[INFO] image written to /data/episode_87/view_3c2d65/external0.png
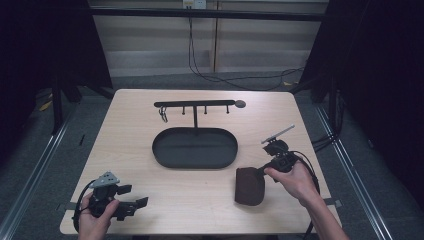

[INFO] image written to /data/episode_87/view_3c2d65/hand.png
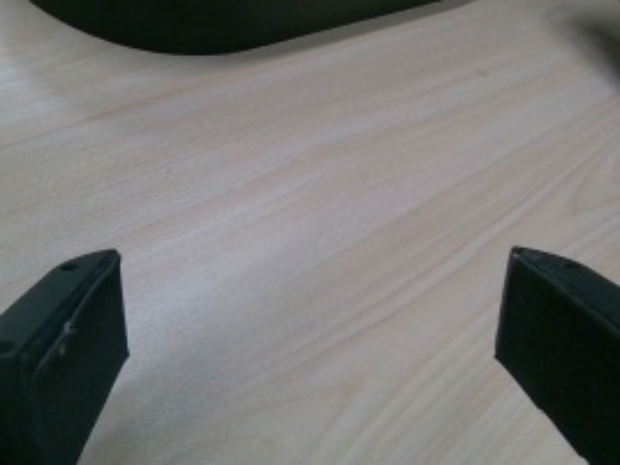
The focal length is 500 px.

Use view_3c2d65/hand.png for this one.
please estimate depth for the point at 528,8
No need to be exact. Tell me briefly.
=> I'd estimate 315 millimeters.
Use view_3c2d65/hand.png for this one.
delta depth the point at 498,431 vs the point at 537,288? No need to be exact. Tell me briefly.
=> Depth difference is 71 millimeters.
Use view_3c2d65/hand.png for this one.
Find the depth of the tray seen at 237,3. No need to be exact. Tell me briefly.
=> About 185 millimeters.
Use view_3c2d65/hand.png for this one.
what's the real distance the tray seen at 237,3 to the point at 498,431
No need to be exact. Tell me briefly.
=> Around 172 millimeters.
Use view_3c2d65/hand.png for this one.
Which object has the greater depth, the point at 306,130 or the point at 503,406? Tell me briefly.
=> That's the point at 306,130.
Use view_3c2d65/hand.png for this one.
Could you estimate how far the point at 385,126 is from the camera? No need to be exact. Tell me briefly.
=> Roughly 216 millimeters.
